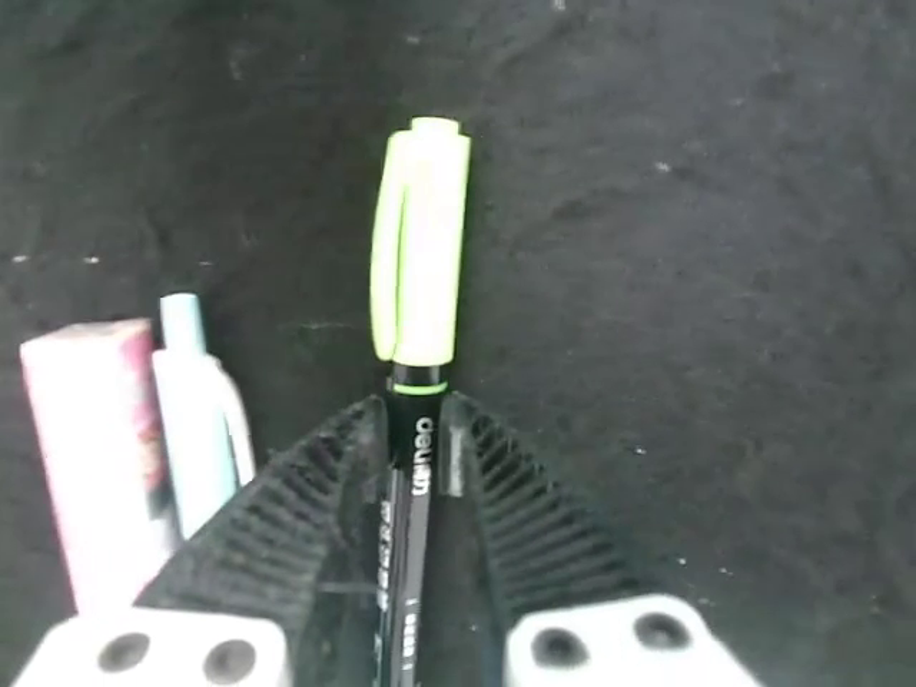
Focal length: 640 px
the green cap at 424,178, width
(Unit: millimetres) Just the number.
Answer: 16
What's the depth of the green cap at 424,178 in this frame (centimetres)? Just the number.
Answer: 11
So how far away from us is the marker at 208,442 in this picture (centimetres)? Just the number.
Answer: 12
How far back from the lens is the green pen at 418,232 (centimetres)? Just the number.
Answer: 12
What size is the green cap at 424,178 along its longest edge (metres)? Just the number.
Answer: 0.04
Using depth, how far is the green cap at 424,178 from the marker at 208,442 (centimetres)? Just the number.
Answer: 7
